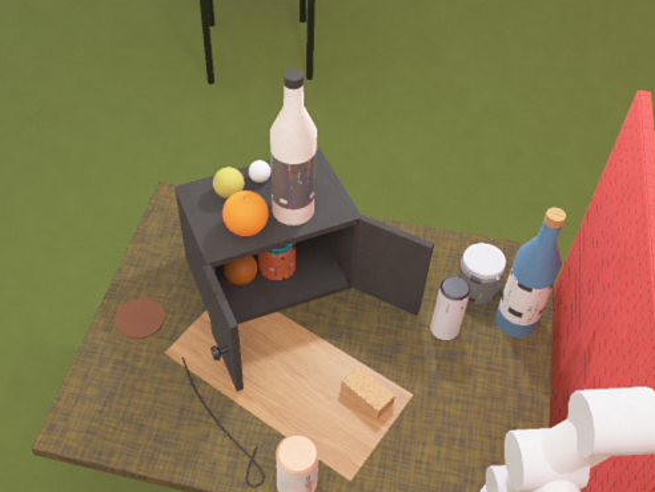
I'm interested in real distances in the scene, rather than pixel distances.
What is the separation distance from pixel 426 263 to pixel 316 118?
1571 millimetres

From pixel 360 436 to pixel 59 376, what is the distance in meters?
1.120

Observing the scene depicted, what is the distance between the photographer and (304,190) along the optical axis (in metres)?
1.341

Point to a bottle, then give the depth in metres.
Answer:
[293,155], 1.272 metres

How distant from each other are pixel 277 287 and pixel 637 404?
0.824 m

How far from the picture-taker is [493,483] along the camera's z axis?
47.46 inches

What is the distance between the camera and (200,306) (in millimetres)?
1531

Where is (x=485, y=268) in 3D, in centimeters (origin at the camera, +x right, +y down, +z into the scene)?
(29.4, 4.2, 149.7)

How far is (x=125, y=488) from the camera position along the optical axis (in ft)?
6.382

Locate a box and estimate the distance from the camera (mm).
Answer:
(368, 392), 1386 mm

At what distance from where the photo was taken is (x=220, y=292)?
1.298m

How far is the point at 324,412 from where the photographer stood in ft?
4.568

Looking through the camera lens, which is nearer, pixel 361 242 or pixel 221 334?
pixel 221 334

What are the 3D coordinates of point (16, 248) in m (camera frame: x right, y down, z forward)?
(-0.992, 0.008, 2.434)

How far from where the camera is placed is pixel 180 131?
9.239ft

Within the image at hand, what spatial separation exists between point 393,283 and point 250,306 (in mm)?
277

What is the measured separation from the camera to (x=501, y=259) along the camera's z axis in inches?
59.59

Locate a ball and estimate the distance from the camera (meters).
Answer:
[228,182], 1.395 meters
